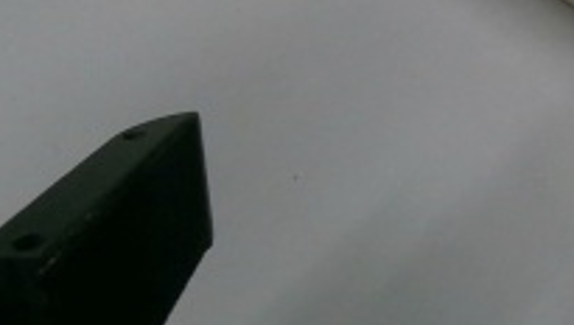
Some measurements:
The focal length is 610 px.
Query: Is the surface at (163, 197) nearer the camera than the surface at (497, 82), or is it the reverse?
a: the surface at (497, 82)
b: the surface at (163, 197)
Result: b
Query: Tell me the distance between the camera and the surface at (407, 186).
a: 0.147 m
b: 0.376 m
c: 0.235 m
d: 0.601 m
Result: a
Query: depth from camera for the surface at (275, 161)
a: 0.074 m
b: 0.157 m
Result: b
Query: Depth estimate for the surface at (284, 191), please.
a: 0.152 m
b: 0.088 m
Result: a
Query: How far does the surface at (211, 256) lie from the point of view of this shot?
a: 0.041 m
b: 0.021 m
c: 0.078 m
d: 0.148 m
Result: d
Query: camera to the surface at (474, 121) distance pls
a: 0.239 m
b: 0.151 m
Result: b
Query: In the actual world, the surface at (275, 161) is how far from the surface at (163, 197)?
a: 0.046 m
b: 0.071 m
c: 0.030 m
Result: b
